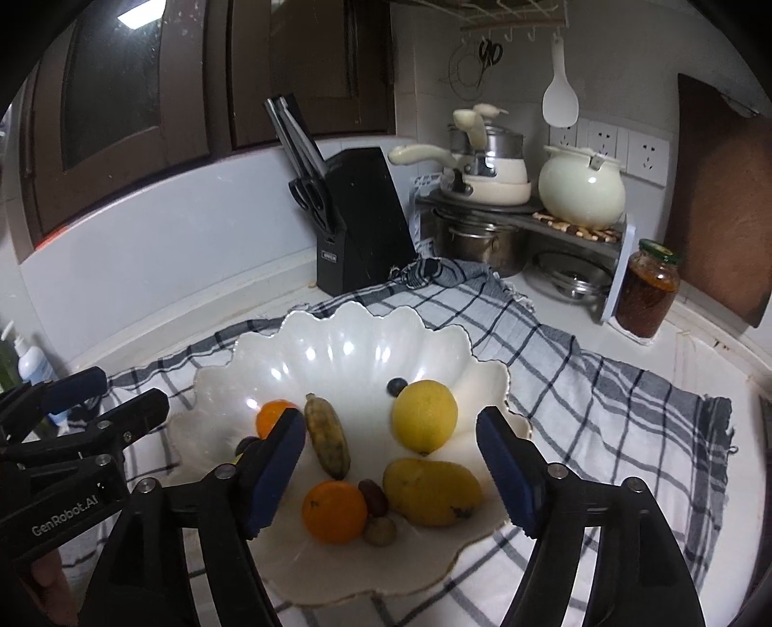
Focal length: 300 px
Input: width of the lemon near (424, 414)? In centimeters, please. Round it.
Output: ~5 centimeters.
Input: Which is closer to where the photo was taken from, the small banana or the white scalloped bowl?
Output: The small banana.
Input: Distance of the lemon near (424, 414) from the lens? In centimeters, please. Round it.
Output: ~22 centimeters.
